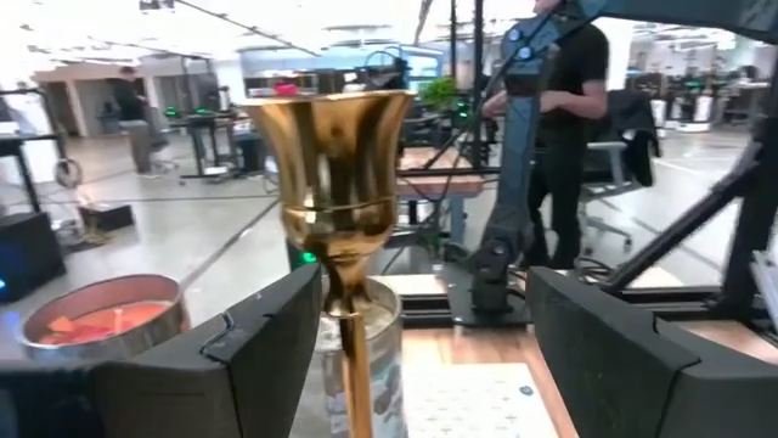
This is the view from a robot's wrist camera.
Ignoring sideways offset, the orange candle is ahead of the fingertips along the gripper's pointing direction by 9 cm.
The off-center distance of the orange candle from the gripper centerline is 17 cm to the left.
